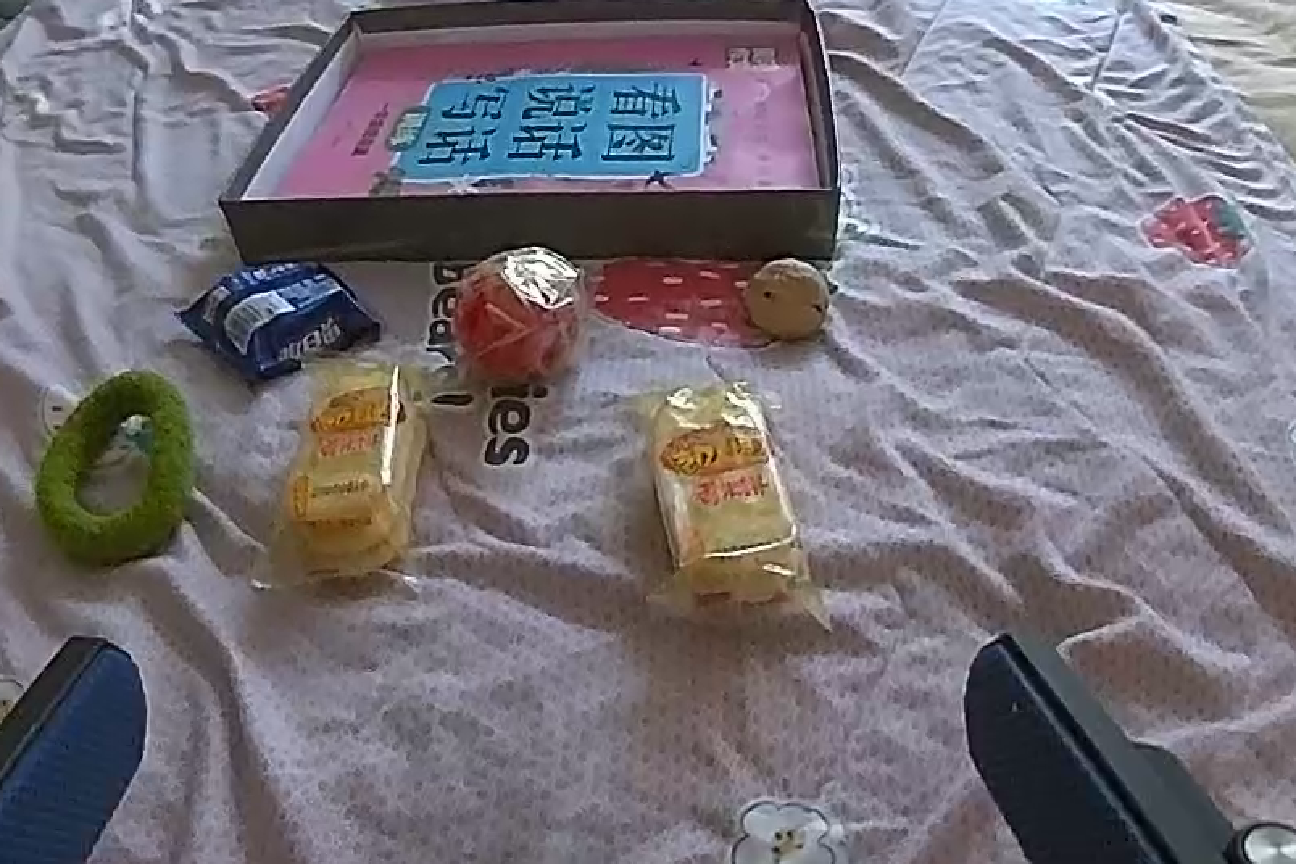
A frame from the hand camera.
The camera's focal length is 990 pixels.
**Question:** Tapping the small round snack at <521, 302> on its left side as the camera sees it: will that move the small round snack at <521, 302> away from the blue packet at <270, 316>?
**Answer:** Yes.

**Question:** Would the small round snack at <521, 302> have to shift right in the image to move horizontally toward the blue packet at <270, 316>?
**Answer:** No.

